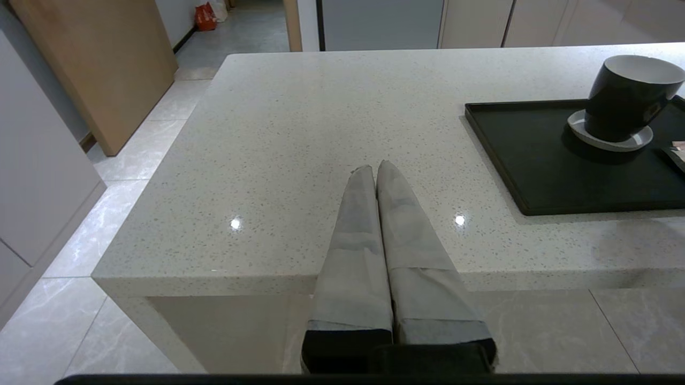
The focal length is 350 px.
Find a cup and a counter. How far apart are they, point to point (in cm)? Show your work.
Cup: pixel (626, 96), depth: about 45.2 cm
Counter: pixel (321, 117), depth: about 57.8 cm
Offset in the image plane: about 40.7 cm
Depth offset = 57.8 - 45.2 = 12.6 cm
Distance = sqrt(offset in the image plane^2 + depth offset^2) = sqrt(40.7^2 + 12.6^2) = 42.6 cm
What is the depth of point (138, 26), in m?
2.069
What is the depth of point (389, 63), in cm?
73.7
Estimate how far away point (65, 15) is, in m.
1.506
